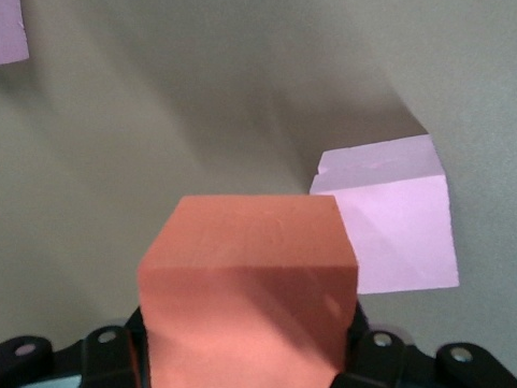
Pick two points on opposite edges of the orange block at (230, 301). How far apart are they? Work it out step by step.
Actual size: about 6.1 cm
Edges: (141, 301), (356, 301)
Apparent size = 356 - 141 = 215 px
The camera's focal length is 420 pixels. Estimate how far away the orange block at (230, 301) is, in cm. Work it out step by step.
Distance from the camera = focal length * actual size / apparent size = 420 * 6.1 / 215 = 11.9 cm
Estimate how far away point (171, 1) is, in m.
0.242
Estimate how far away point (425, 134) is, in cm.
23.5
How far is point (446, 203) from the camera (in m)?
0.185
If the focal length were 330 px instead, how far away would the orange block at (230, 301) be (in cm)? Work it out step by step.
Distance from the camera = focal length * actual size / apparent size = 330 * 6.1 / 215 = 9.4 cm
